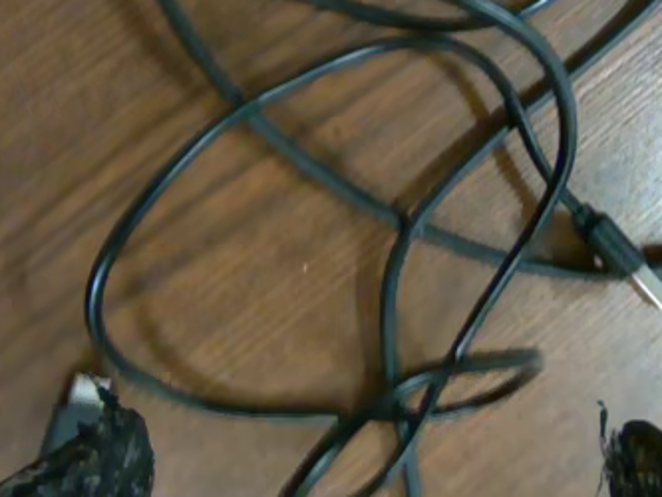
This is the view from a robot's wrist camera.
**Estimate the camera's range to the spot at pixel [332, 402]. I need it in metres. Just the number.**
0.168

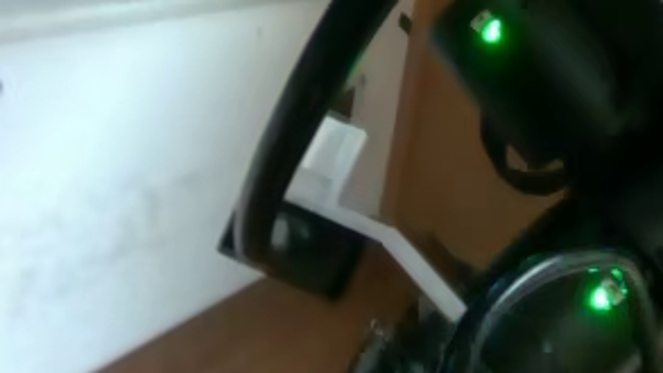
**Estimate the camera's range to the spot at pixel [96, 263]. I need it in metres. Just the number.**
0.732

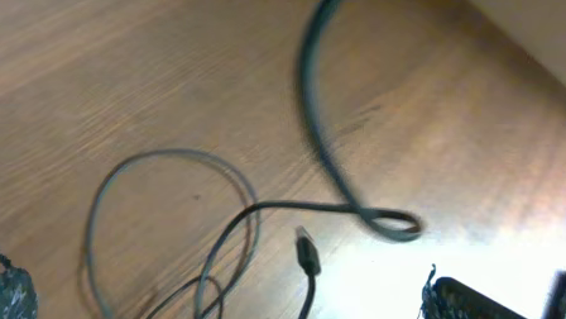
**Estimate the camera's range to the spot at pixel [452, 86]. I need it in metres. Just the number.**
0.651

